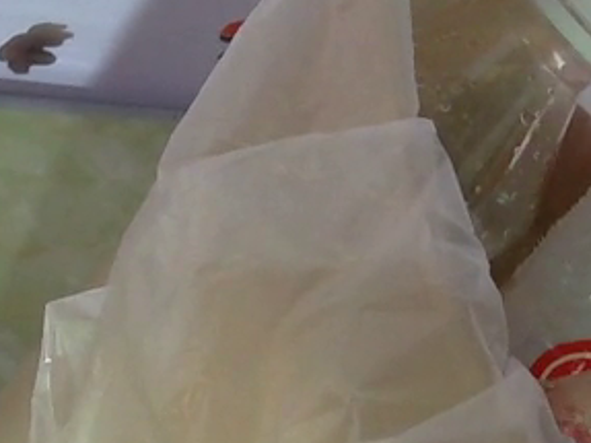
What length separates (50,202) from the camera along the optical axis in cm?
41.3

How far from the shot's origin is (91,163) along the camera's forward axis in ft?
1.449

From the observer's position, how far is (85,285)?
401 mm

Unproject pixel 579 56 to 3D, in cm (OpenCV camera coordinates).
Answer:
(6.3, -3.7, 17.8)

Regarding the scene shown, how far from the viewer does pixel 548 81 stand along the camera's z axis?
0.602 ft

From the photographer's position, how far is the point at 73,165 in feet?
1.424

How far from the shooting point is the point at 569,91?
0.184 m

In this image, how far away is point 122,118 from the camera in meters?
0.473

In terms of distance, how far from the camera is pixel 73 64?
0.451 m

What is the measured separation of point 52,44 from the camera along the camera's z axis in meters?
0.431

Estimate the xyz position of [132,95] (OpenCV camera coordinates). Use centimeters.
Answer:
(-9.9, -7.6, 49.4)
